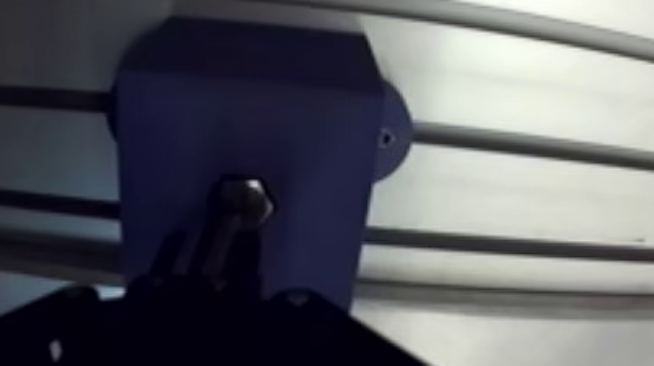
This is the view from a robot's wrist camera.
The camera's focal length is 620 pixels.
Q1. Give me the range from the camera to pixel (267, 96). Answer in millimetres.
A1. 167 mm

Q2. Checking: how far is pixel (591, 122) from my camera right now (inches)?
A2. 9.7 in

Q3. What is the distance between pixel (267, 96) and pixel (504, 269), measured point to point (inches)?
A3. 6.4 in

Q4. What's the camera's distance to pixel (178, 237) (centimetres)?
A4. 17.4 cm

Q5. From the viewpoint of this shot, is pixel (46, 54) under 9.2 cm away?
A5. no

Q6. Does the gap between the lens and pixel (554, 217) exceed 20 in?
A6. no

